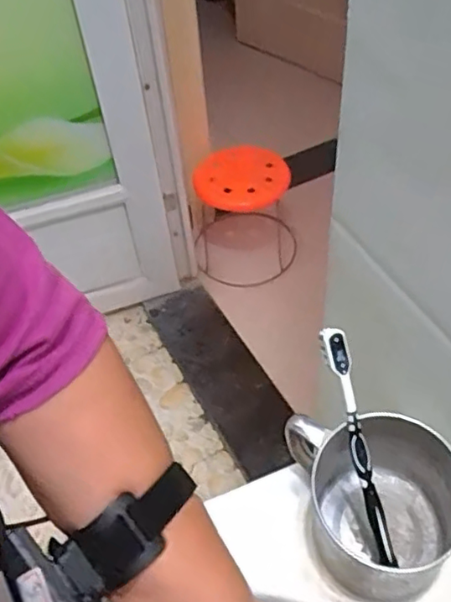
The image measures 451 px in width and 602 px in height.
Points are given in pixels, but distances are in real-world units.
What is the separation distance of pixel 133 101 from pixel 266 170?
404mm

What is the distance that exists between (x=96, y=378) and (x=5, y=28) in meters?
0.855

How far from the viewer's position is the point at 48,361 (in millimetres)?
310

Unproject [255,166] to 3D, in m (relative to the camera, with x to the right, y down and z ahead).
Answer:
(0.072, -0.326, 1.422)

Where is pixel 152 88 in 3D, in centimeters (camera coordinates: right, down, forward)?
(-14.4, -41.6, 113.9)

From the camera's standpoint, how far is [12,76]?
3.298ft

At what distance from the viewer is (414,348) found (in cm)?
39.3

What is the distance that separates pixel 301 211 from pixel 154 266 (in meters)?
0.474

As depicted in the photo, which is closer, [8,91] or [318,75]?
[8,91]

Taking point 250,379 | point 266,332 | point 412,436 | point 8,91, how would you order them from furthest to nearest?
point 266,332 > point 250,379 > point 8,91 > point 412,436

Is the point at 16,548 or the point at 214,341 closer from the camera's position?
the point at 16,548

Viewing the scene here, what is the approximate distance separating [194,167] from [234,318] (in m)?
0.404

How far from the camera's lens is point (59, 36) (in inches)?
39.38

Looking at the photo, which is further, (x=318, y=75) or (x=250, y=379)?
(x=318, y=75)

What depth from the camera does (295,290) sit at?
1541 millimetres

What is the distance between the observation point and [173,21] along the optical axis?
4.066 ft

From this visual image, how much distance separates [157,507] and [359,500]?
0.559 feet

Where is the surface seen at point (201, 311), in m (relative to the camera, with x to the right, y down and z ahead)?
(-0.060, 0.024, 1.519)

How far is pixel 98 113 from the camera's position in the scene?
1.110m

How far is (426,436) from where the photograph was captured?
383 millimetres

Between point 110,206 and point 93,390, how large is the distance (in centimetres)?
98.4

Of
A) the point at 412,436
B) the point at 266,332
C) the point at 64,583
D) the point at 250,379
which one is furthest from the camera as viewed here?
the point at 266,332

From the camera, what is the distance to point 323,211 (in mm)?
1610
